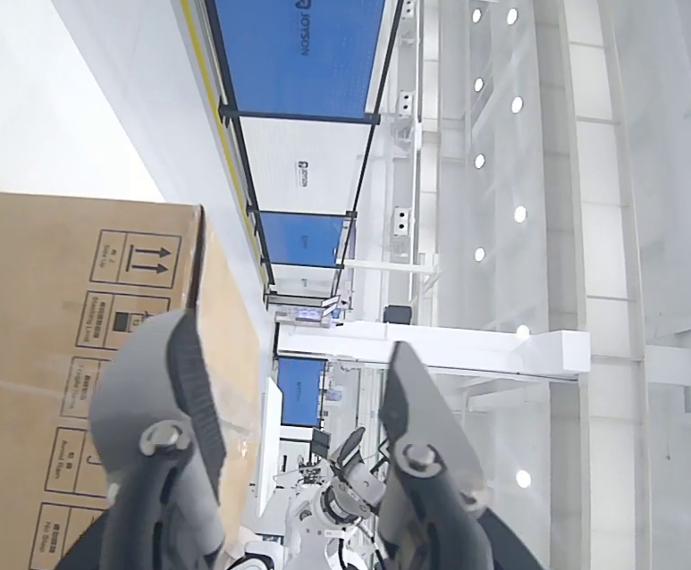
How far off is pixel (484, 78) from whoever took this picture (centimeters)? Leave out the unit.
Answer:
744.7
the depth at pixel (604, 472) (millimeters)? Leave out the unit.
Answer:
5494
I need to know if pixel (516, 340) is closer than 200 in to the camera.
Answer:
no
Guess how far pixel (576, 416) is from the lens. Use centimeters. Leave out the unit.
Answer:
619.0
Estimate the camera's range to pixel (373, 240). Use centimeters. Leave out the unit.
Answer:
691.7
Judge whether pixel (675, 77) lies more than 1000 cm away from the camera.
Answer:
no
